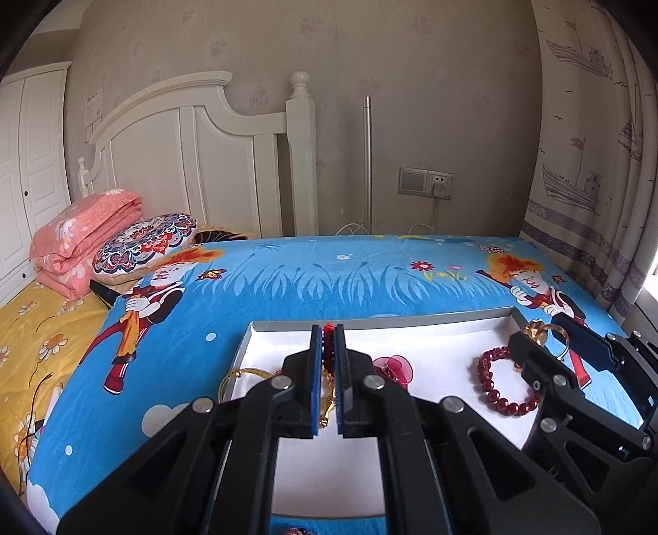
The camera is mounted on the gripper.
Can you tell if the spot at column 475, row 298 is more than 60 centimeters away from the camera? (yes/no) Answer: no
Can you tell if the spot at column 388, row 384 is more than 10 centimeters away from the camera? (yes/no) Answer: no
Can you tell if the spot at column 325, row 94 is more than 90 centimeters away from the camera? (yes/no) Answer: no
Can you tell if the spot at column 427, row 410 is more than 9 centimeters away from the camera? (yes/no) Answer: no
Can you tell if the spot at column 500, row 189 is more than 30 centimeters away from the camera? (yes/no) Answer: yes
Can you tell if the spot at column 233, row 282 is more than 20 centimeters away from the camera? (yes/no) Answer: yes
What depth does the camera see the spot at column 538, row 270 at in centimetres? No need to be exact. Answer: 36 centimeters
